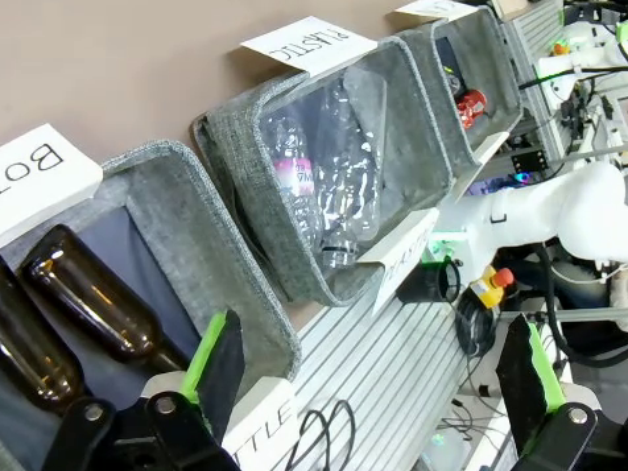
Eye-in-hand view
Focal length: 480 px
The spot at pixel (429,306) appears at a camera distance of 97.4 centimetres.
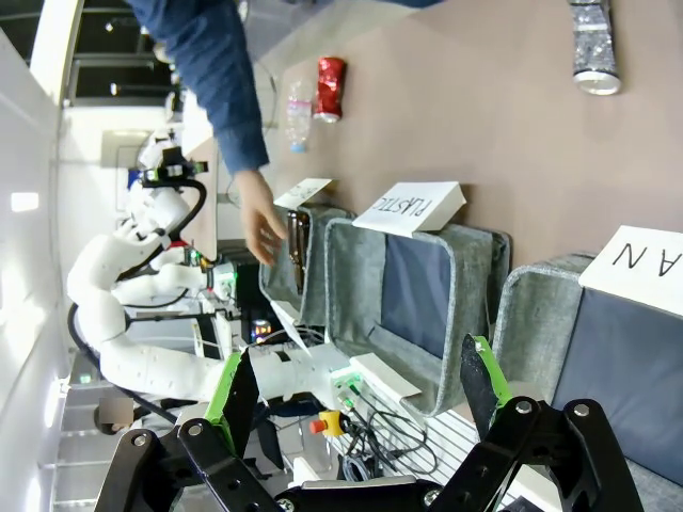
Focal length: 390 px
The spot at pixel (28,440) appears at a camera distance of 229.1 centimetres.
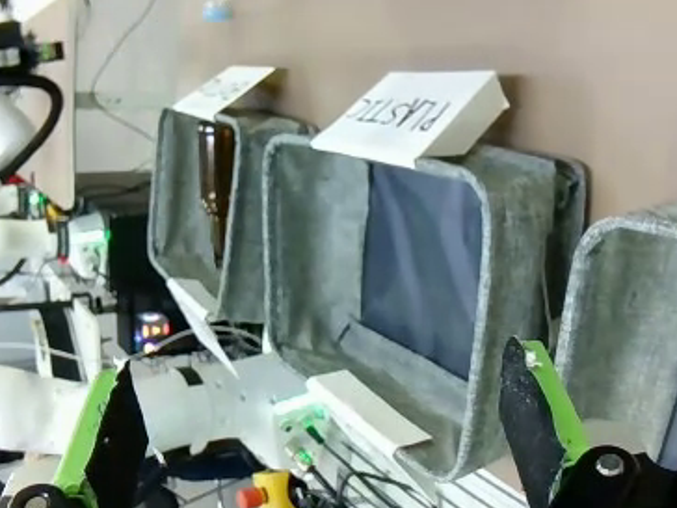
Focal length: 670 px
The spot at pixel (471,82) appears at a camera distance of 46.7 centimetres.
